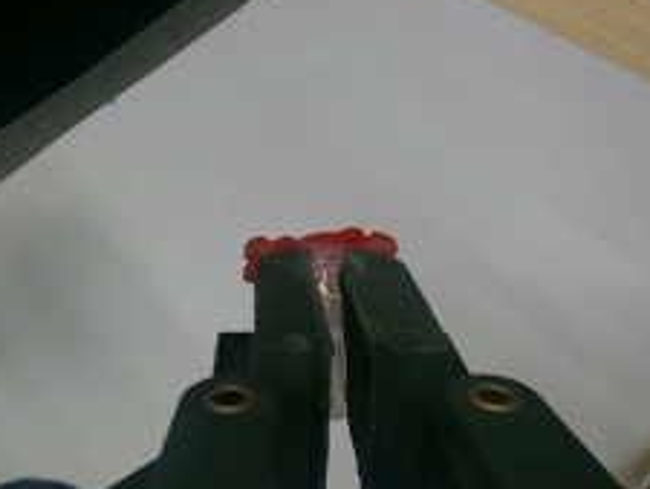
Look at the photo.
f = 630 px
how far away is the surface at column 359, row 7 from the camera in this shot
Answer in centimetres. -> 48.0 centimetres
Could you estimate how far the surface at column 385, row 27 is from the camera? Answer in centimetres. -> 46.4 centimetres
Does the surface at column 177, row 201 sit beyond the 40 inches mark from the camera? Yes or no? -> No
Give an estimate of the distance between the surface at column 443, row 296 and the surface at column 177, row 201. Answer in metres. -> 0.181 metres
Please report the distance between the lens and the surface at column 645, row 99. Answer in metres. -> 0.397 metres
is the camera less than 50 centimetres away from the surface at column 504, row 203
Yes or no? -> Yes
